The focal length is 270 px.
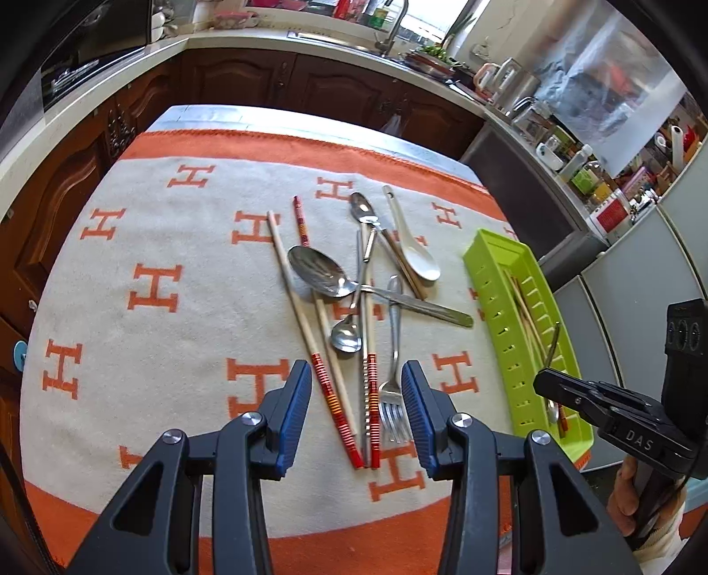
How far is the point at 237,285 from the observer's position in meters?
0.207

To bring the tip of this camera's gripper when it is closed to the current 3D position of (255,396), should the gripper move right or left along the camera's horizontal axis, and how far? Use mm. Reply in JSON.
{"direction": "left", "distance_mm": 67}

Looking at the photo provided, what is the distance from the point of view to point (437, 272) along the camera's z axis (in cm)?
28.7

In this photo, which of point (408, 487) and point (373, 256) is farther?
point (373, 256)

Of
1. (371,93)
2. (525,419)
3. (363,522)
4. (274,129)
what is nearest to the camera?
(363,522)

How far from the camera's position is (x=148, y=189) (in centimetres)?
21.8

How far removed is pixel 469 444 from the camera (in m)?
0.066

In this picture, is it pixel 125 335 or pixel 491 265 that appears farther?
pixel 491 265

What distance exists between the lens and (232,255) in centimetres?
21.9

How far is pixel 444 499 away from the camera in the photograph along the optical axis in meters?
0.170

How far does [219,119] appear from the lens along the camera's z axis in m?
0.332

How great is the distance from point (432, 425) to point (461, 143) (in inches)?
46.34

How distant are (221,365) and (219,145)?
29.1cm

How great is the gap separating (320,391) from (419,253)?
0.611 ft

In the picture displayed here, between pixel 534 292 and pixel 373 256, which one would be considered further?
pixel 534 292

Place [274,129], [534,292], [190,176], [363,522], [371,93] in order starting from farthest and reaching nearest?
[371,93] → [274,129] → [534,292] → [190,176] → [363,522]

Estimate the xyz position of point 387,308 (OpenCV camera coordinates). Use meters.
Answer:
(0.032, 0.008, 0.248)

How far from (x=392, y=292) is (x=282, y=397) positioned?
178 mm

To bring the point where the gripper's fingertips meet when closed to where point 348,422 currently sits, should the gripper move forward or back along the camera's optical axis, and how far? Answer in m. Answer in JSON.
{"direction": "forward", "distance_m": 0.052}

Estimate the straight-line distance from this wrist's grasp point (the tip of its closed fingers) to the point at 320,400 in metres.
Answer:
0.070

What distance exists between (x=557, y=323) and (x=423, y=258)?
188mm

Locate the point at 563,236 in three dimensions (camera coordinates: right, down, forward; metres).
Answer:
(0.603, -0.182, 0.593)

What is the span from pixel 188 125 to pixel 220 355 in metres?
0.372

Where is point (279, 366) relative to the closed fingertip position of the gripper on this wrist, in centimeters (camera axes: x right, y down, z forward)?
(-5.3, 1.3, 5.7)

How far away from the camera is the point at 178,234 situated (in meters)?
0.209

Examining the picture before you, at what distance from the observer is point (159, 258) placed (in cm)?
19.1

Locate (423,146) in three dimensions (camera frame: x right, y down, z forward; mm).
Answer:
(284, -618, 940)
